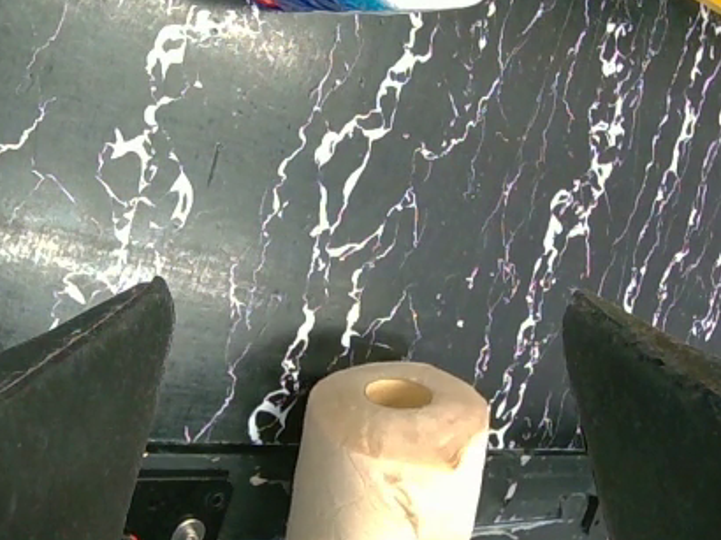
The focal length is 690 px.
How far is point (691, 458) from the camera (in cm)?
8.8
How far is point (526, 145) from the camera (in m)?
0.494
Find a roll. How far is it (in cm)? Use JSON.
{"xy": [389, 472], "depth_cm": 36.1}
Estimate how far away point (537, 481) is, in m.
0.606
